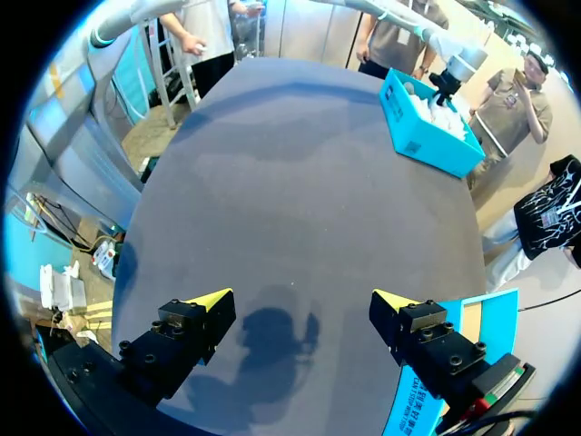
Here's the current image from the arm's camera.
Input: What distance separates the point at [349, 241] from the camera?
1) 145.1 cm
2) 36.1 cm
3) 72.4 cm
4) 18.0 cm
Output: 2
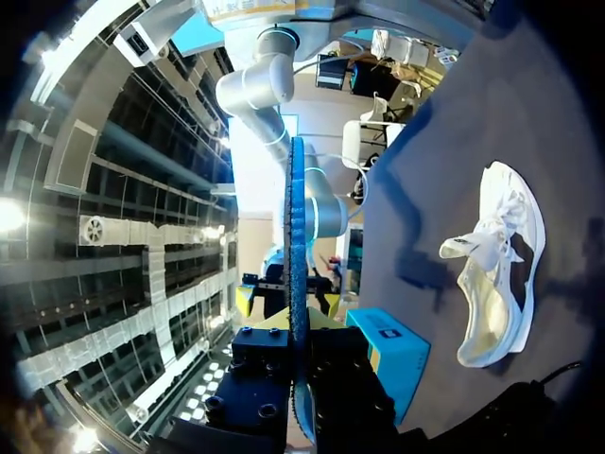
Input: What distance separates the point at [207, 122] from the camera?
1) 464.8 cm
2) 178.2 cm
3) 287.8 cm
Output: 1
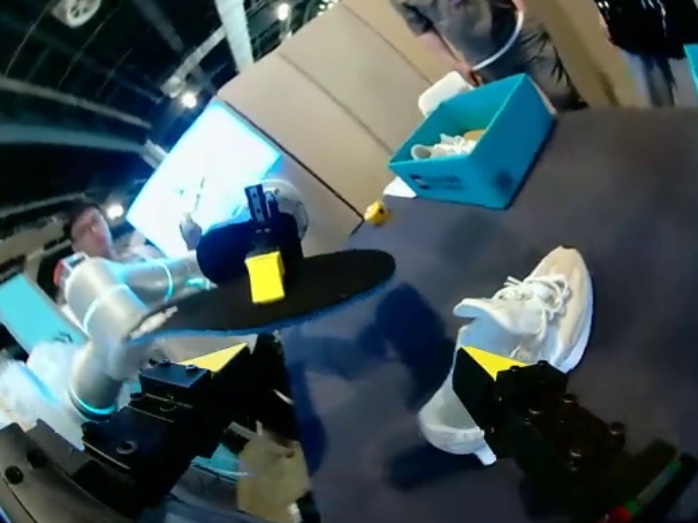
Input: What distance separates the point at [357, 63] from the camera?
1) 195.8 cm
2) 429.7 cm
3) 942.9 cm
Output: 1
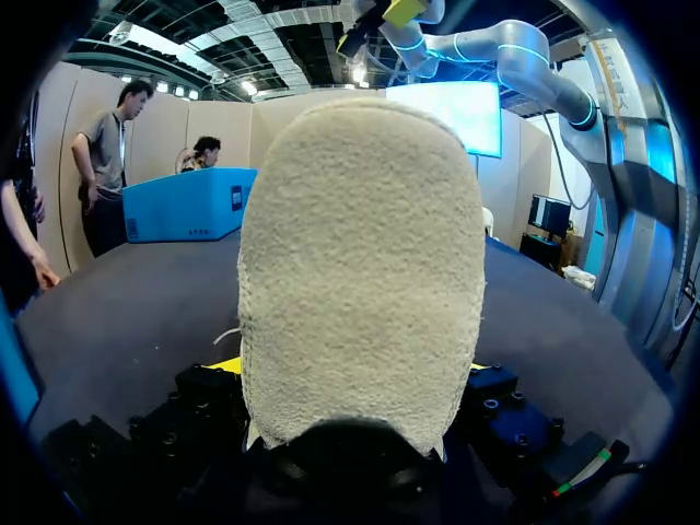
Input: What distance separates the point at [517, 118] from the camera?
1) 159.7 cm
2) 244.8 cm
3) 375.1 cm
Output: 1
